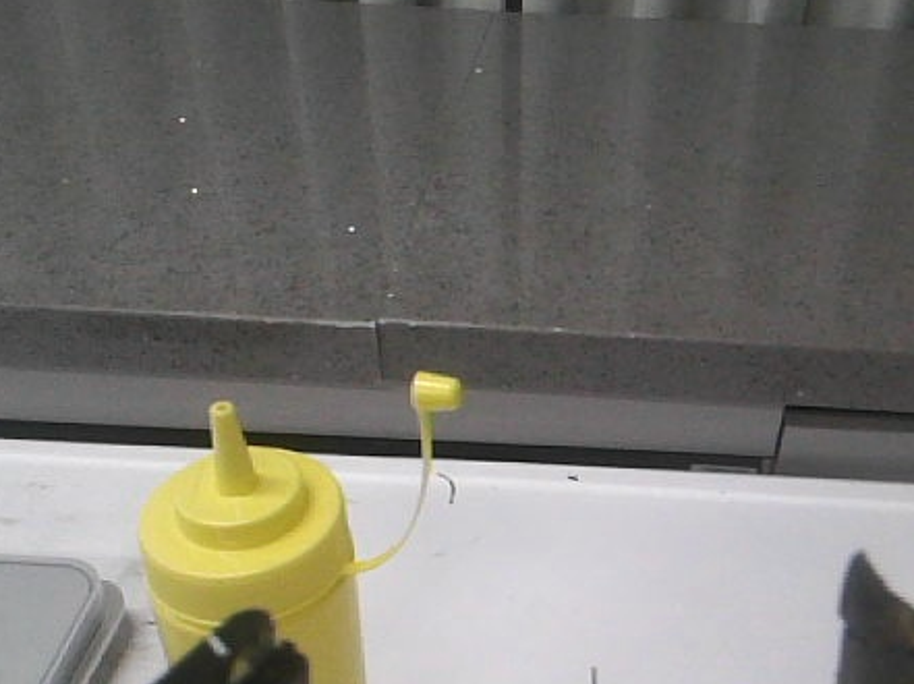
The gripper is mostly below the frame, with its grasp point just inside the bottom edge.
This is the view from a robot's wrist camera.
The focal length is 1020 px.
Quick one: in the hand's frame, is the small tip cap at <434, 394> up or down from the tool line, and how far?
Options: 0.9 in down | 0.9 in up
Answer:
0.9 in down
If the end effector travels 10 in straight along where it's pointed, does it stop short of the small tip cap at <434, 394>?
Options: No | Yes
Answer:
No
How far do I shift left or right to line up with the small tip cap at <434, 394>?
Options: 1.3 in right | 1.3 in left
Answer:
1.3 in left
